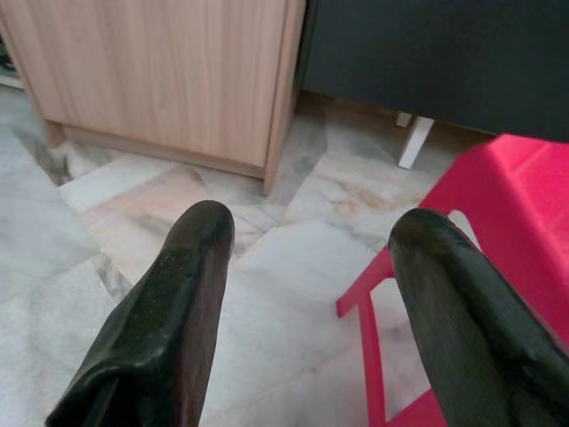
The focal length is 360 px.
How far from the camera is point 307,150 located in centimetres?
104.1

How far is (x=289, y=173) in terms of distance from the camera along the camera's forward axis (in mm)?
961

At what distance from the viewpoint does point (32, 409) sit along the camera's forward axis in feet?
1.703

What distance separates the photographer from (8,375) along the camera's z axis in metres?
0.544

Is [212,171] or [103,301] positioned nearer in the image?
[103,301]

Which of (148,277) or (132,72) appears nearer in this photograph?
(148,277)

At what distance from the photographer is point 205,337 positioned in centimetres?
7.4

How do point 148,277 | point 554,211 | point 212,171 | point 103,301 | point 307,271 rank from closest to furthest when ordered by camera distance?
1. point 148,277
2. point 554,211
3. point 103,301
4. point 307,271
5. point 212,171

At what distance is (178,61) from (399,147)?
72.1 cm

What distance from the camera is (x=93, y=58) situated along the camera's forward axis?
707mm

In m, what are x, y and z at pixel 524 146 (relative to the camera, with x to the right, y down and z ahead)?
(0.252, -0.067, 0.376)

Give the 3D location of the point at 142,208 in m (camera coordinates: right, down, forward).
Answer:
(-0.320, -0.004, 0.802)

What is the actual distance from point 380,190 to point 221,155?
17.00 inches

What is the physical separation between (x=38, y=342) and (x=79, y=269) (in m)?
0.142

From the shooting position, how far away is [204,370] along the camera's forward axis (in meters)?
0.075

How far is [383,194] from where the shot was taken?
3.147 ft

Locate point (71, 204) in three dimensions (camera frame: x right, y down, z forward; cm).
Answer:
(-46.9, -1.3, 78.2)

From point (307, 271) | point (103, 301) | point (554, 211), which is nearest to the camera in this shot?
point (554, 211)

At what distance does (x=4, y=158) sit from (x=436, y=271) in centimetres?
104.5

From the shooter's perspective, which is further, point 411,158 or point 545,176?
point 411,158

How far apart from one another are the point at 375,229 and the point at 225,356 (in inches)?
18.07

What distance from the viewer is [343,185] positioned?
3.151ft

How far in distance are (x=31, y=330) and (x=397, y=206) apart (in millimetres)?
819
